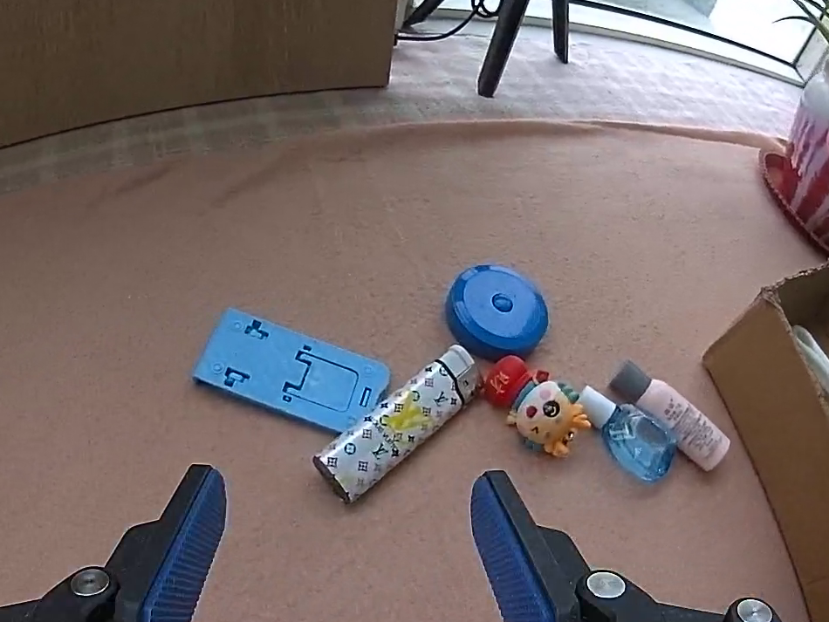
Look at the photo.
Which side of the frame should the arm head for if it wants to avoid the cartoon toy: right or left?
Left.
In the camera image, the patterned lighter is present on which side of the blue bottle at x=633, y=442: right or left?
Left.
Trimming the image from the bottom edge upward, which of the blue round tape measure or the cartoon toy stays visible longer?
The blue round tape measure.
